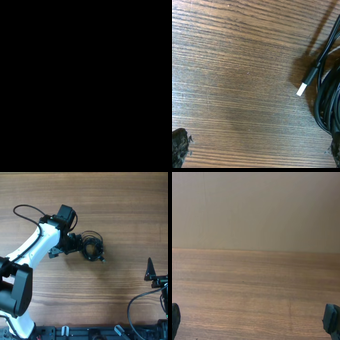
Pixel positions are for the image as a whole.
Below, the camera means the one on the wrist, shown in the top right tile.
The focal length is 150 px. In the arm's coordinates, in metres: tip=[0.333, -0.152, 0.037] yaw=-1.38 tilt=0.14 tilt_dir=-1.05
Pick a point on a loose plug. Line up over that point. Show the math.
Loose plug: pixel (307, 82)
Going straight down, the gripper lands at: (254, 99)
Offset right in the picture ≈ 0.048 m
Offset up in the picture ≈ 0.016 m
Picture right, in the arm's axes = (cos(yaw), sin(yaw)) = (cos(-1.38), sin(-1.38)) = (0.190, -0.982)
Picture up, in the arm's axes = (-sin(yaw), cos(yaw)) = (0.982, 0.190)
Move = offset right * picture right + offset up * picture up = 0.048 * (0.190, -0.982) + 0.016 * (0.982, 0.190) = (0.025, -0.044) m
New position = tip + move = (0.333, -0.152) + (0.025, -0.044) = (0.358, -0.196) m
Distance to move = sqrt(0.025^2 + (-0.044)^2) = 0.051 m
Already lined up (within 0.02 m)? 0.051 >= 0.02, so no
